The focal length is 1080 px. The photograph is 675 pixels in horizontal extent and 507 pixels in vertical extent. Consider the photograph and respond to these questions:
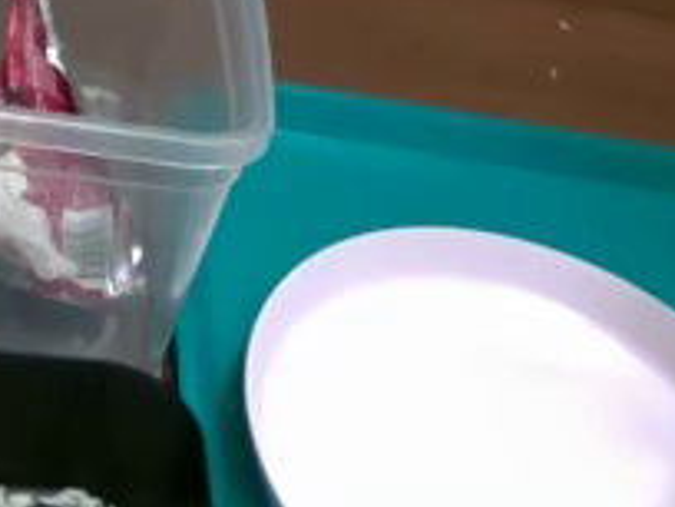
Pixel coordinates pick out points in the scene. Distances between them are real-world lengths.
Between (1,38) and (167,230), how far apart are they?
0.18 metres

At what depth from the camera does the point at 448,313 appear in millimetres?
371

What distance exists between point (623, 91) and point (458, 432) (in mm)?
315

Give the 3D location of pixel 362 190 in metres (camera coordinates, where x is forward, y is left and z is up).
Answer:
(0.430, -0.009, 0.025)

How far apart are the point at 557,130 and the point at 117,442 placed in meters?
0.28

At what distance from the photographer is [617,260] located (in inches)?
17.62

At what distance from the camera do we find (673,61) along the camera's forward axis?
25.23 inches

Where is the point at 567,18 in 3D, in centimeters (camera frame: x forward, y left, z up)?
(64.3, -13.3, 13.8)

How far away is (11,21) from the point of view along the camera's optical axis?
1.203 ft

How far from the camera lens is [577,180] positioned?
487 mm

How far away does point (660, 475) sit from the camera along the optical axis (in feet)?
1.12

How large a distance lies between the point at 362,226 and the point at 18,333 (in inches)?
6.76

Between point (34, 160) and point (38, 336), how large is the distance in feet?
0.19

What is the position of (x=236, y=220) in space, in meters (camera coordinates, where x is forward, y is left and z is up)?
(0.390, 0.037, 0.012)

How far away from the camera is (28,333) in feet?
0.89

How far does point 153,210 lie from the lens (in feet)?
0.81

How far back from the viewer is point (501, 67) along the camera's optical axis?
0.57 metres
